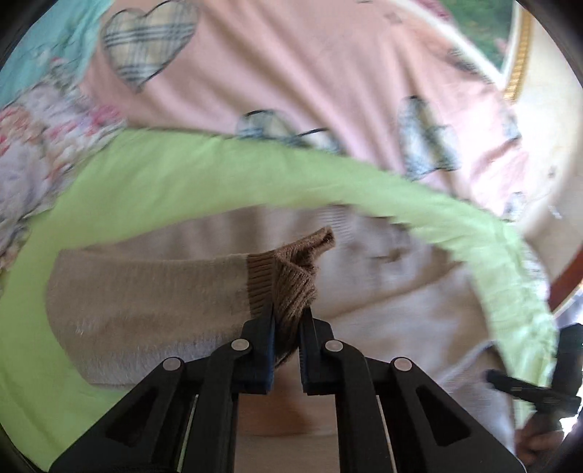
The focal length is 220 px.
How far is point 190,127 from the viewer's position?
1.080ft

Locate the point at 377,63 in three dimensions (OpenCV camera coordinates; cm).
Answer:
(15.3, -30.4, 26.4)

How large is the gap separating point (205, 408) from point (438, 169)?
589 millimetres

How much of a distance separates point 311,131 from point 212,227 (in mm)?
254

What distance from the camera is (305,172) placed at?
1.158 ft

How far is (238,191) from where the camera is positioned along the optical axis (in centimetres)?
29.1

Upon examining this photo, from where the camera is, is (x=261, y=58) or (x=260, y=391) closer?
(x=260, y=391)

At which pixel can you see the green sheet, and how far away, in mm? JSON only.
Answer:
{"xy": [164, 182], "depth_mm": 262}

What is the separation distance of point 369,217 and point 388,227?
1.42 inches

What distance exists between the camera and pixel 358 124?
14.03 inches

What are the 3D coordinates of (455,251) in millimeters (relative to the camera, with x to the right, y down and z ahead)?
(343, 16, 363)

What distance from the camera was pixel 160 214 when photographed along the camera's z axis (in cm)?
23.5

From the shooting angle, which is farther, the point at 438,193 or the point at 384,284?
the point at 438,193

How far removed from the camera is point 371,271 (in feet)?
0.91

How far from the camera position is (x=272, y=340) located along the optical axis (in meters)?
0.08

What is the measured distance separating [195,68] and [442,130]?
480 mm

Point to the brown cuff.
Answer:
(292, 280)

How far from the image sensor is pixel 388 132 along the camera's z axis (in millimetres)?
363

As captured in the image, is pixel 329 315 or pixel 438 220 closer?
pixel 329 315
